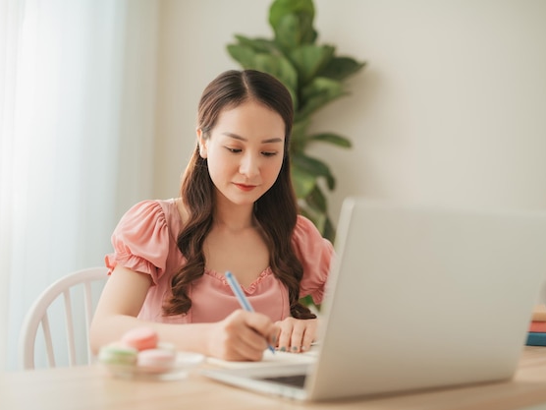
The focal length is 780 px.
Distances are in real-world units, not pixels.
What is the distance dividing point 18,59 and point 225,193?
1.42m

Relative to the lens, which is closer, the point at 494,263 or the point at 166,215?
the point at 494,263

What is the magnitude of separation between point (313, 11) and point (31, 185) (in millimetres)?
1277

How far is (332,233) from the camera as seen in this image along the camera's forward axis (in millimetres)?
3064

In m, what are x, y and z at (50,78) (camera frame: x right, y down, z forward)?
(-0.79, -0.45, 2.79)

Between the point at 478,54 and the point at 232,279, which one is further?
the point at 478,54

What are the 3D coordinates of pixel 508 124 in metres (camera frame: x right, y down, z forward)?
(0.84, -0.29, 2.79)

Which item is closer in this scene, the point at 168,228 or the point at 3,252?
the point at 168,228

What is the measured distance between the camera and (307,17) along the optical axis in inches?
122

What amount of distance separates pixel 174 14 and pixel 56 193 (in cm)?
112

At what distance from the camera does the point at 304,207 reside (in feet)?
10.3

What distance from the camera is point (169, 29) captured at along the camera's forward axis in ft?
11.5

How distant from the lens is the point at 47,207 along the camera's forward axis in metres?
2.77

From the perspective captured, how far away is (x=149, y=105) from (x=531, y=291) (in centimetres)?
253

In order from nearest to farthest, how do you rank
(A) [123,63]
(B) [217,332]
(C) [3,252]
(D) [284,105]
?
(B) [217,332]
(D) [284,105]
(C) [3,252]
(A) [123,63]

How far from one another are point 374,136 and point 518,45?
0.64 meters

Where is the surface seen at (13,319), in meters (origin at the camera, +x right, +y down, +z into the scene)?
(-0.88, 0.38, 2.65)

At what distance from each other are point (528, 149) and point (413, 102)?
1.58 ft

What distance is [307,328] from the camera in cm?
133

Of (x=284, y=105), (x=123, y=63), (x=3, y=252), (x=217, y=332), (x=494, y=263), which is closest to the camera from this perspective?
(x=494, y=263)

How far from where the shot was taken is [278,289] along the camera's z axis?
1.67m

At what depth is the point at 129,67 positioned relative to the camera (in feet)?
10.5

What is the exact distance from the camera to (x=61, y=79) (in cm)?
284
